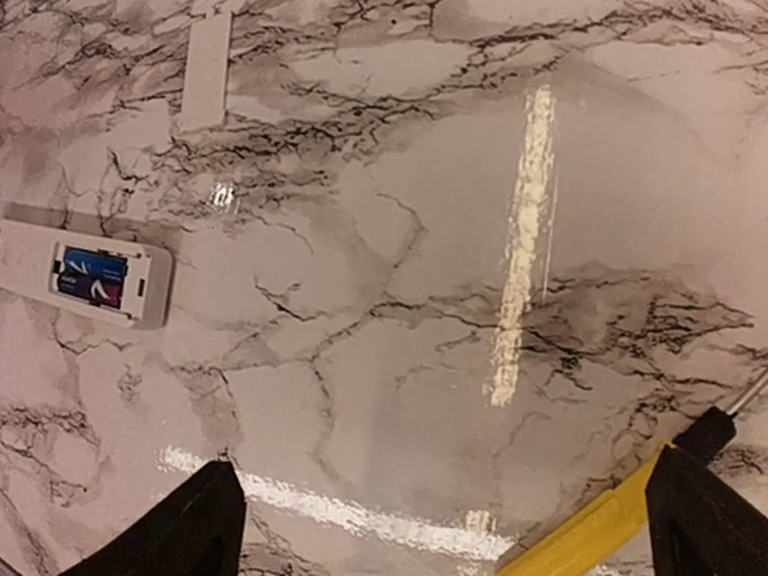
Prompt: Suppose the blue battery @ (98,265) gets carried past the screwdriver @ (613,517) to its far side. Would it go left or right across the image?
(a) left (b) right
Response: b

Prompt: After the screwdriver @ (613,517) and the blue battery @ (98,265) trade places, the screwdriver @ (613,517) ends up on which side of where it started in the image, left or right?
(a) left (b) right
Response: a

